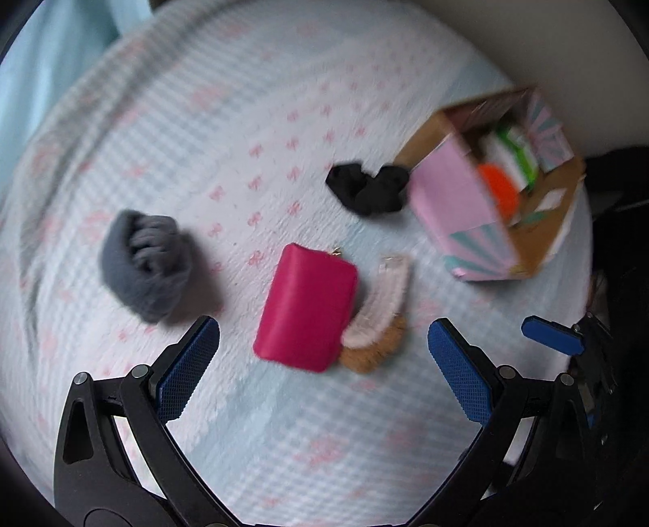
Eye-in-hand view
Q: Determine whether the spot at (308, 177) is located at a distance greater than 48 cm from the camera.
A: no
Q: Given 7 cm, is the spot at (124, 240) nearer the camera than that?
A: no
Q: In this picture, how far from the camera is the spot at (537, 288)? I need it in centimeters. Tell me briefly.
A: The spot at (537, 288) sits about 28.4 cm away.
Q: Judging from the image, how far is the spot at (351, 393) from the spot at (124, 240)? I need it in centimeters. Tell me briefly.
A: It's about 25.0 cm.
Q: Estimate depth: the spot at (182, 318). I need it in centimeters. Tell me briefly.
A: About 21.0 cm from the camera.
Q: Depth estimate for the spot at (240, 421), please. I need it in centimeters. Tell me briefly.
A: 20.2 cm.
